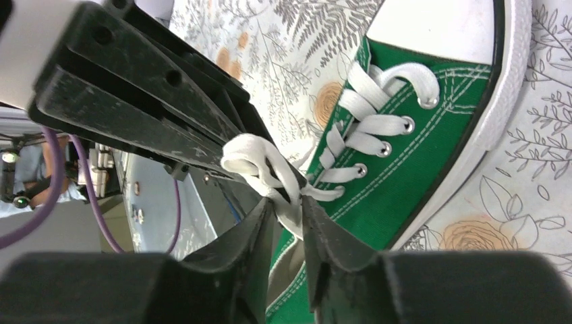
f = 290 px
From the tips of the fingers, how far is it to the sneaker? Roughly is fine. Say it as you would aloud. three inches
